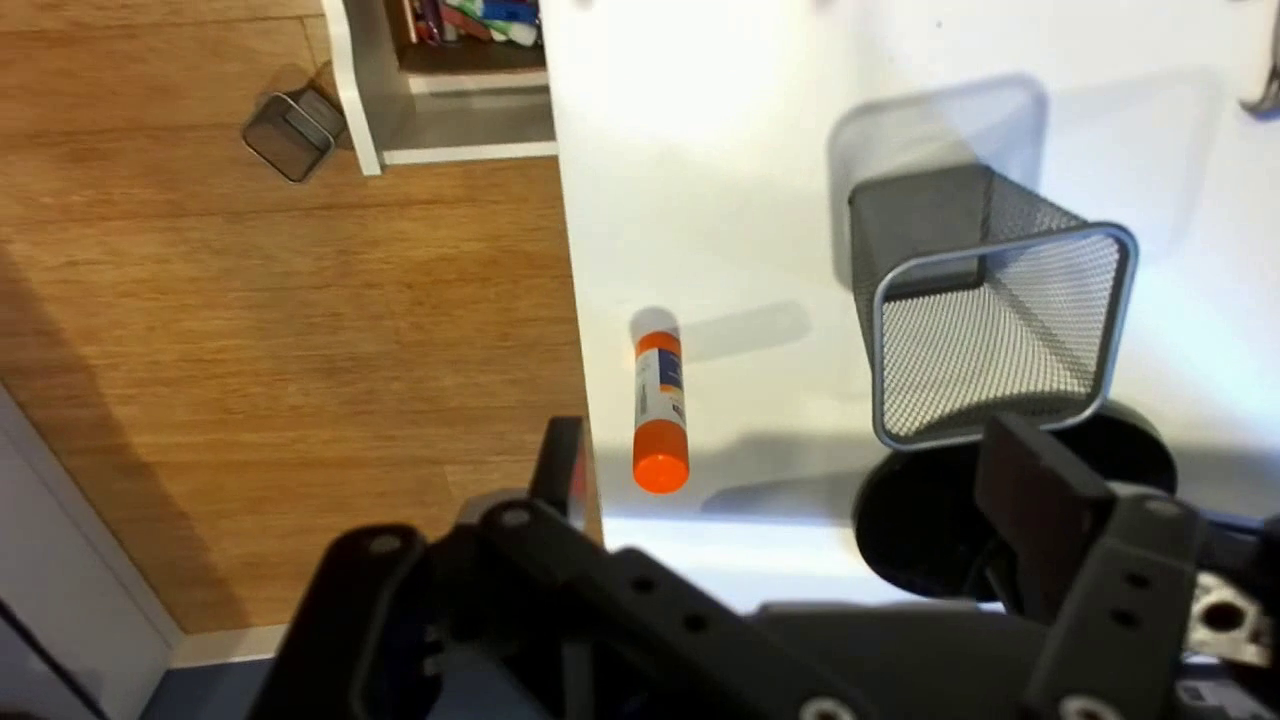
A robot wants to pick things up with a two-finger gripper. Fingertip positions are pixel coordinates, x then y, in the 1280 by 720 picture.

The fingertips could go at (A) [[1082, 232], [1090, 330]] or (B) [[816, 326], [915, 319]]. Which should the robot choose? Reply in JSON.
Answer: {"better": "B", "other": "too_narrow"}

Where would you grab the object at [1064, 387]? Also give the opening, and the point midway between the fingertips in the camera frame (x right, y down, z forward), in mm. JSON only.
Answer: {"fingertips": [[825, 324], [906, 309]], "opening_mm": 37, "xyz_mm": [102, -23, 341]}

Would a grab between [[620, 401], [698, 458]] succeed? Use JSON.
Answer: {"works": true}

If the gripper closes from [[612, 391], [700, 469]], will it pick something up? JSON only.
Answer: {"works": true}

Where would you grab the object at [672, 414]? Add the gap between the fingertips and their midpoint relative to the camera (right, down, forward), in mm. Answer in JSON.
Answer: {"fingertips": [[612, 432], [707, 429]], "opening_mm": 48, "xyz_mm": [7, 33, 369]}

